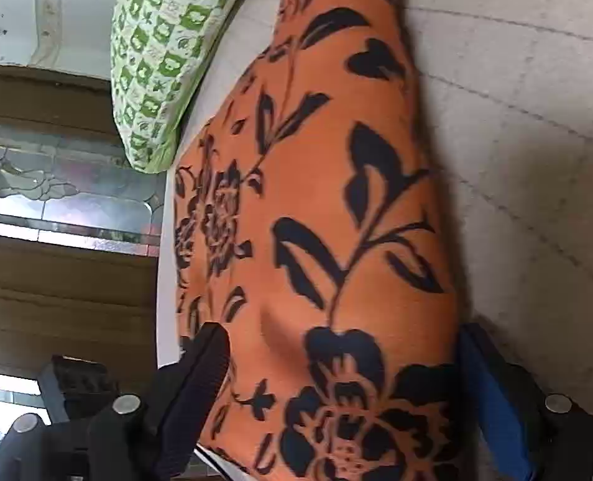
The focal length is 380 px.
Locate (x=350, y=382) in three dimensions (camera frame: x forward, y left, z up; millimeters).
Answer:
(109, -16, -43)

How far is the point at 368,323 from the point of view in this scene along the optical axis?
108mm

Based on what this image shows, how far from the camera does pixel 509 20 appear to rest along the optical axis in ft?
0.367

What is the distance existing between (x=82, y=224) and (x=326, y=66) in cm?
115.4

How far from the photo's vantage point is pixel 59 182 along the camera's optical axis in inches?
41.03

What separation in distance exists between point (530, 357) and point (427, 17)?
0.512 ft

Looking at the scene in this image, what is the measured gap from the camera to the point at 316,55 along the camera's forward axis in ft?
0.460

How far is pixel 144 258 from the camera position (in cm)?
114.0

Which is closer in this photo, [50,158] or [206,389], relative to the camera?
[206,389]

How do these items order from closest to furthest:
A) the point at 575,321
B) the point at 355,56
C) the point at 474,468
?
the point at 575,321
the point at 474,468
the point at 355,56

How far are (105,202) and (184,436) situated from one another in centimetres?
119.8

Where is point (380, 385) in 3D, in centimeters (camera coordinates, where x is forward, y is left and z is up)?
(10.3, -2.3, -4.2)

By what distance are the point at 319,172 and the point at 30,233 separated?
1184 millimetres

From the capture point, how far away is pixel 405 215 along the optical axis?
4.48 inches

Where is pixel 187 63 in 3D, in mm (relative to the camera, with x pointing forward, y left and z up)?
(539, 177, 273)

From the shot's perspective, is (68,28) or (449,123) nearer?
(449,123)

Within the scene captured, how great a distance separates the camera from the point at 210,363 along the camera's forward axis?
10.3 centimetres

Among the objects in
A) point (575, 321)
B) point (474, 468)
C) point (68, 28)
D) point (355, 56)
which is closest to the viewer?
point (575, 321)

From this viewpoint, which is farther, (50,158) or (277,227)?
(50,158)

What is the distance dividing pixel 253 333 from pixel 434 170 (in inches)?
3.90

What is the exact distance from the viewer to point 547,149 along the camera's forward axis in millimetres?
100

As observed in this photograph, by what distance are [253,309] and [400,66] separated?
114mm

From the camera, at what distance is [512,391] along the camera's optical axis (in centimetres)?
7.4
